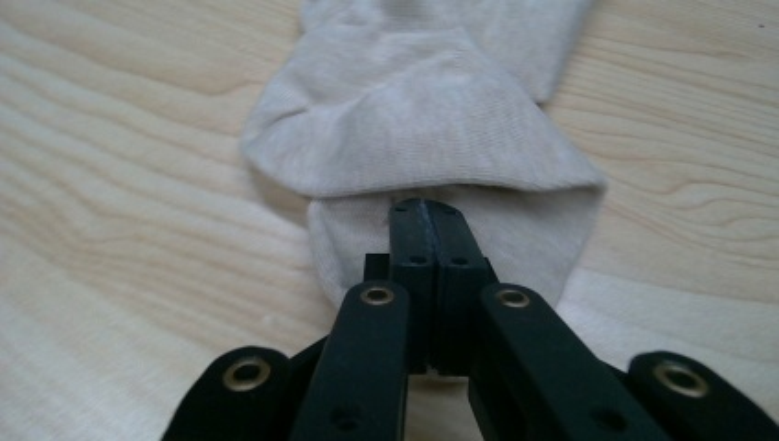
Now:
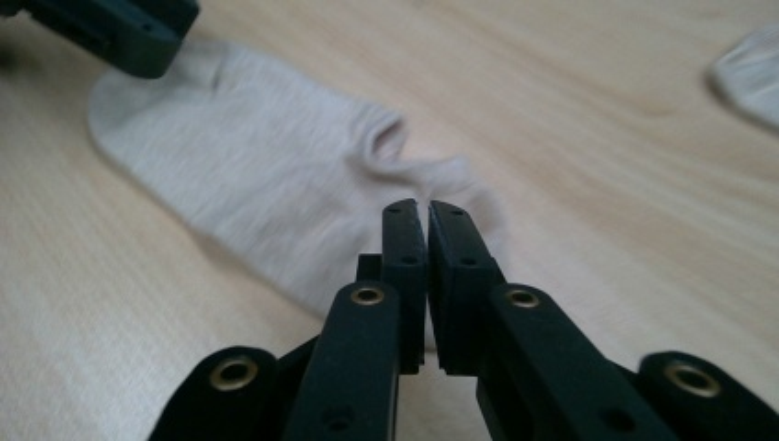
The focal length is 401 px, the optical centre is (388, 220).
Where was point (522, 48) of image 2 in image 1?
[74, 39]
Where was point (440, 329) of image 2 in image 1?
on the gripper
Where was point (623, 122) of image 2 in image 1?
[181, 110]
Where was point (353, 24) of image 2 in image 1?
out of view
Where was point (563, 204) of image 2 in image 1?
[57, 258]
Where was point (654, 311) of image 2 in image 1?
[141, 380]
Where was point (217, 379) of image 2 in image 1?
on the gripper
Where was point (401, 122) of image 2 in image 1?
out of view
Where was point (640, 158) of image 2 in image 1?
[188, 158]
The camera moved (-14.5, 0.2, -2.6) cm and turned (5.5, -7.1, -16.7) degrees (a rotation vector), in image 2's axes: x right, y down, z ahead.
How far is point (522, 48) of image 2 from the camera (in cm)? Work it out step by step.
In image 1: (74, 39)
Lens distortion: small
Without the rotation = (74, 39) rotated by (-5.5, 7.1, 16.7) degrees = (209, 29)
Parallax in x = 209 - 522 = -313 px
Pixels from centre = 209 - 388 = -179 px
Depth = (focal length * move right - pixels from centre * move ahead) / parallax = (401 * (-14.5) - (-179) * (-2.6)) / (-313) = (-5814.5 - 465.4) / (-313) = -6279.9 / (-313) = 20.1 cm
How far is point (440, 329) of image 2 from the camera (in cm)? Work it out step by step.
In image 1: it moves with the camera, so can't triangulate
Estimated depth: about 8.0 cm
